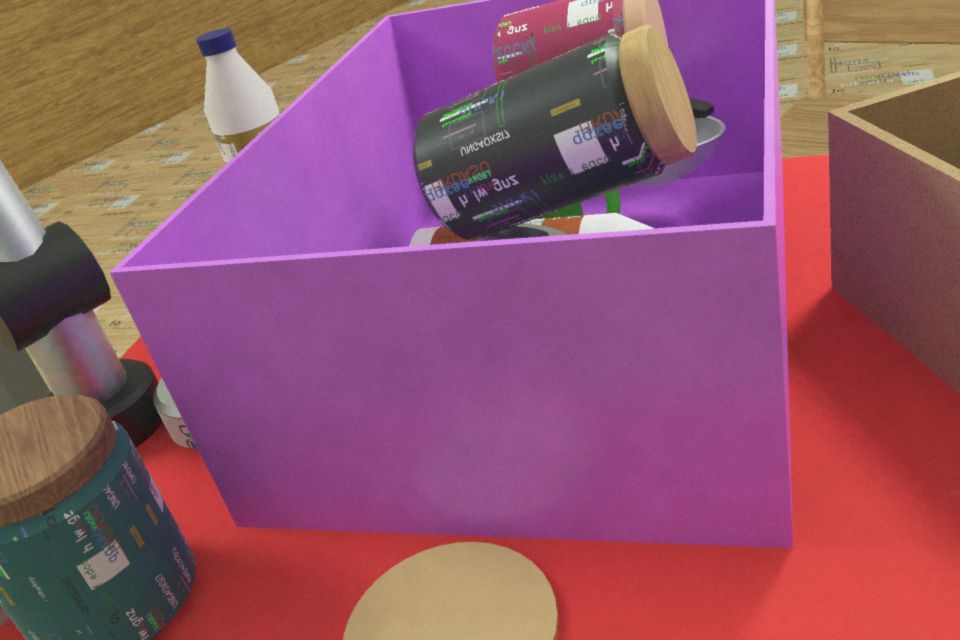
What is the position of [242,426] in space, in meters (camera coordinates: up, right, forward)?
(-0.055, -0.122, 0.473)

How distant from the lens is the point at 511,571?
445 millimetres

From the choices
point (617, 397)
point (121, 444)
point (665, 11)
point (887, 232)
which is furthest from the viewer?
point (665, 11)

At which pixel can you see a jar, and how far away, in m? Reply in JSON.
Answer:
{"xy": [555, 135], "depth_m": 0.458}

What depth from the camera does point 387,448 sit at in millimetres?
455

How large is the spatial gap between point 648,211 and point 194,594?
438 millimetres

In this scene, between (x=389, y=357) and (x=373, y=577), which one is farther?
(x=373, y=577)

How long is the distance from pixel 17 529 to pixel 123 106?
399.7 centimetres

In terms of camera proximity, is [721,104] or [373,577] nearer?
[373,577]

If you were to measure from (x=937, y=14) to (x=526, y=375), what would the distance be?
136.6 cm

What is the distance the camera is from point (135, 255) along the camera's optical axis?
1.462 feet

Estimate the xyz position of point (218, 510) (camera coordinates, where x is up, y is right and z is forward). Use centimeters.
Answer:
(-11.2, -15.3, 53.9)

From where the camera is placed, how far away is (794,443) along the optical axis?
18.95 inches

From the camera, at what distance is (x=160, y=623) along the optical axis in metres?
0.460

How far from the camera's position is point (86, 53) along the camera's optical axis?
3.856 metres

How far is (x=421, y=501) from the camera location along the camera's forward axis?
471 millimetres

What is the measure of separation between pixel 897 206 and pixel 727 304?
188mm

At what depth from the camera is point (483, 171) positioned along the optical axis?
0.478 m
